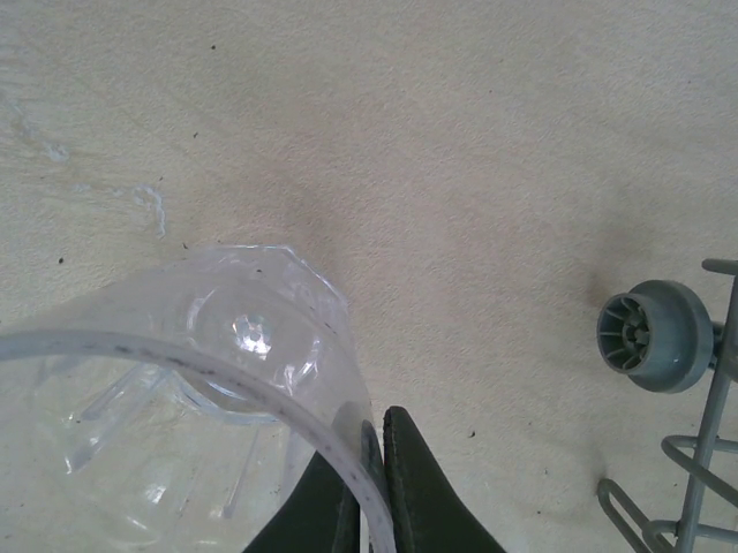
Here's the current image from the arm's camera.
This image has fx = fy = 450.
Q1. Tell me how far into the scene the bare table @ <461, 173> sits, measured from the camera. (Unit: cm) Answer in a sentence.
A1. Its depth is about 15.7 centimetres.

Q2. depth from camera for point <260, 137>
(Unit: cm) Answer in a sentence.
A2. It's roughly 15.0 centimetres from the lens.

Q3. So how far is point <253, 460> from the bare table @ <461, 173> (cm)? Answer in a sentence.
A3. My estimate is 12.1 centimetres.

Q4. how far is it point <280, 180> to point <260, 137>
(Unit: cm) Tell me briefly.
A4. ~1.6 centimetres

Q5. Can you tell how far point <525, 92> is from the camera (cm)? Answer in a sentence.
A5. Point <525, 92> sits about 15.5 centimetres away.

